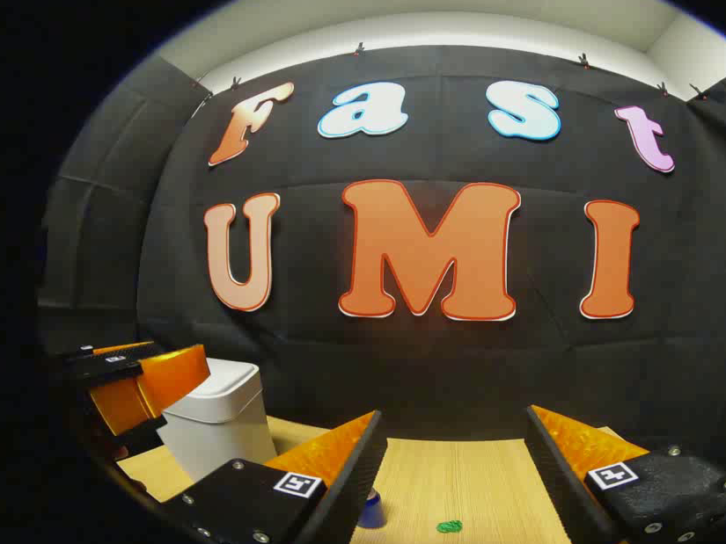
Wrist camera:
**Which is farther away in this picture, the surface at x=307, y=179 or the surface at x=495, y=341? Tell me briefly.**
The surface at x=307, y=179, by depth.

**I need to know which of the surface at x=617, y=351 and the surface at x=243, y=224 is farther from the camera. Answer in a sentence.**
I think the surface at x=243, y=224.

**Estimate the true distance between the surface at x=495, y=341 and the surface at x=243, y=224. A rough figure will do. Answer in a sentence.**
My estimate is 67 cm.

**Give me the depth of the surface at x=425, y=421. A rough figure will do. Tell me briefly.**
55 cm from the camera.

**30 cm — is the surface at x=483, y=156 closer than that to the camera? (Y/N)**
N.

